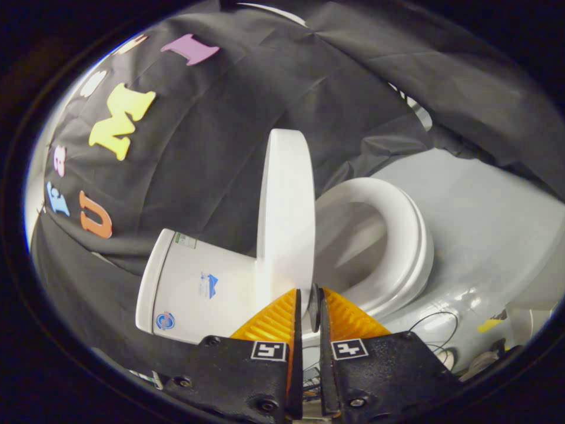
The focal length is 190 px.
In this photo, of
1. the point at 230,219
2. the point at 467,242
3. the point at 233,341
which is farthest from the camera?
the point at 230,219

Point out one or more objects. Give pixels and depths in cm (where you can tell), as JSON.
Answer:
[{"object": "tank", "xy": [191, 288], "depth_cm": 41.4}, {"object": "seat ring", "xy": [403, 235]}, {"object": "pale floor", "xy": [491, 224]}]

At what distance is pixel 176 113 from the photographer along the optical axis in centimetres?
65.9

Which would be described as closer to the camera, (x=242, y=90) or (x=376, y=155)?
(x=242, y=90)

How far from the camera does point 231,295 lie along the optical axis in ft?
1.509

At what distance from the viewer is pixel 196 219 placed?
1.065m

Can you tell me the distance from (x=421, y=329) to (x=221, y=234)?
47.55 inches

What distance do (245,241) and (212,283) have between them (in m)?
0.847

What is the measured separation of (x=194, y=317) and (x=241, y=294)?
0.167 meters

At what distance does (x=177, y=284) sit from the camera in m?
0.400

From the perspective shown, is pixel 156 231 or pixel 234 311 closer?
pixel 234 311

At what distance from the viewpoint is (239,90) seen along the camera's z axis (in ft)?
2.220

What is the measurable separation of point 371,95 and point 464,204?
0.690 metres

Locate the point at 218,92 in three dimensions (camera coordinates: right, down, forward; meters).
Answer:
(-0.321, -0.620, 0.656)

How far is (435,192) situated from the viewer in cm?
56.9

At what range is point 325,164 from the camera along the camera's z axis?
3.261ft

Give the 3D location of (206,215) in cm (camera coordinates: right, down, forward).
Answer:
(-45.4, 2.0, 107.2)

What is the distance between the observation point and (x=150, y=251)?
104.7cm
